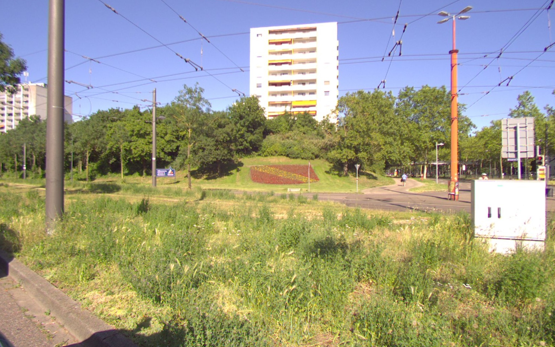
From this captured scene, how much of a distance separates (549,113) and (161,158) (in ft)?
179

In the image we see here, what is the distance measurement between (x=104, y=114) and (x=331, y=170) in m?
41.5

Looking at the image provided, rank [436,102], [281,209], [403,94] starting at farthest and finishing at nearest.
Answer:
[403,94]
[436,102]
[281,209]

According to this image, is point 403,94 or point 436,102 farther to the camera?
point 403,94

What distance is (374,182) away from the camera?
49.1m

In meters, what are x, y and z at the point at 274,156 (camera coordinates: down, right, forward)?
(-2.63, -0.51, 54.43)

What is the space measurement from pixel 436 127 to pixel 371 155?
97.6ft

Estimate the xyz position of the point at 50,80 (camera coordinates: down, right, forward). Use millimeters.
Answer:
(-1849, -4625, 6882)

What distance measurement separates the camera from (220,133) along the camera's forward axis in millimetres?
43182

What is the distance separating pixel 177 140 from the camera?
186 feet

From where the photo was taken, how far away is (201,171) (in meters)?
51.3

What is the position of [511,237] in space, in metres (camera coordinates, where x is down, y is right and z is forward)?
(1.17, 4.38, 6.59)

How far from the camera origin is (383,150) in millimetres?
46731

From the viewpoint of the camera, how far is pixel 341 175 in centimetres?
4803

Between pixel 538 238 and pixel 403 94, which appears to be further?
pixel 403 94

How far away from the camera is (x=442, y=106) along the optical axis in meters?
69.6

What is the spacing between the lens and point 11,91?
51.0 feet

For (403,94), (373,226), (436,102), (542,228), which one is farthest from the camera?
(403,94)

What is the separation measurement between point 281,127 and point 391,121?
26217 mm

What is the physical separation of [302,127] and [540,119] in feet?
121

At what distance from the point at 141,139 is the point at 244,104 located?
20.0 metres

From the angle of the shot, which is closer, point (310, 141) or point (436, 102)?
point (310, 141)

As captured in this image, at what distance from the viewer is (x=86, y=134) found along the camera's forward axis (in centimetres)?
3633
